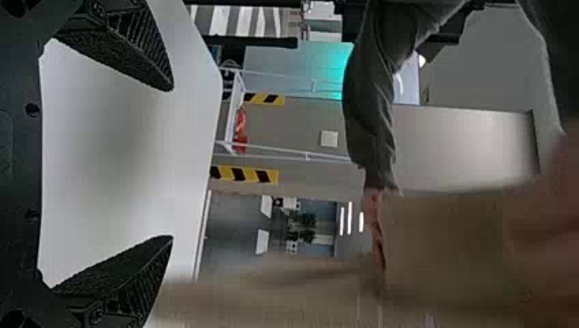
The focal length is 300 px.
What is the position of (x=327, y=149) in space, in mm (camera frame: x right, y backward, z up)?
(286, -2265, 100)

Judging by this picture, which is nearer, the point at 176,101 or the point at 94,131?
the point at 94,131

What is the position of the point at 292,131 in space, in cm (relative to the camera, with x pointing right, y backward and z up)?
(2.6, -232.5, 24.2)

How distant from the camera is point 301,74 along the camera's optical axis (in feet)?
8.176

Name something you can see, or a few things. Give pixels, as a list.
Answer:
- towel (437, 252)

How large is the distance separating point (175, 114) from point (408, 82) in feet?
7.658

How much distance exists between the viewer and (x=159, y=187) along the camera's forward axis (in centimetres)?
46.0

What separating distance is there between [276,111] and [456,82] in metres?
2.466

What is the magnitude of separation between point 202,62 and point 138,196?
1.022 feet

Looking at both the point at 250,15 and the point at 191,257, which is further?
the point at 250,15

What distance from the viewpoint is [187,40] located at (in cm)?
51.6

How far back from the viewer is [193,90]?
557mm

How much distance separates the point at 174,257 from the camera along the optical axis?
53.3 cm

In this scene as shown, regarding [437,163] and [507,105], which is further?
[507,105]

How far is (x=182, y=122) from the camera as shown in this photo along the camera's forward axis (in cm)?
52.0

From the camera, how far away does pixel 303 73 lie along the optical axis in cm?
249.8

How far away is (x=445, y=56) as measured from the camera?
389.9 cm

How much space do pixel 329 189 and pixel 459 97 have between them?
7.159 ft
